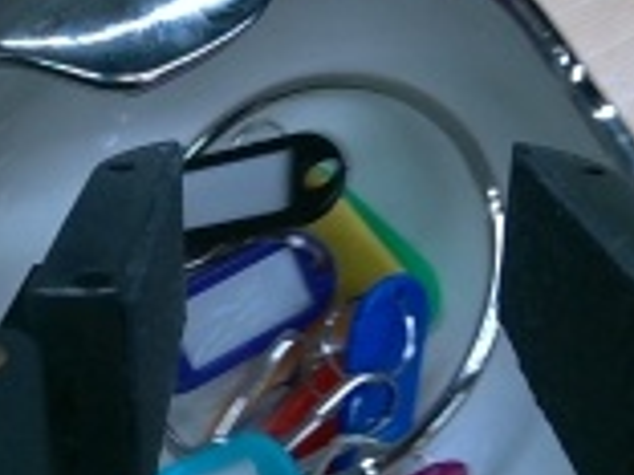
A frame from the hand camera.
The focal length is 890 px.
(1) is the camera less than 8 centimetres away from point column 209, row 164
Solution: No.
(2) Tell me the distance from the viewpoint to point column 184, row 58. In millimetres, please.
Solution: Roughly 113 millimetres.
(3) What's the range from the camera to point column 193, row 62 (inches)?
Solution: Roughly 4.5 inches.
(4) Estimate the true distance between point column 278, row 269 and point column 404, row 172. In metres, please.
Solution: Roughly 0.032 metres.
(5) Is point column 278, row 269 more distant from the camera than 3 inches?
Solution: Yes.
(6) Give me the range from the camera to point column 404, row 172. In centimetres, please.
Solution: Roughly 17.9 centimetres.
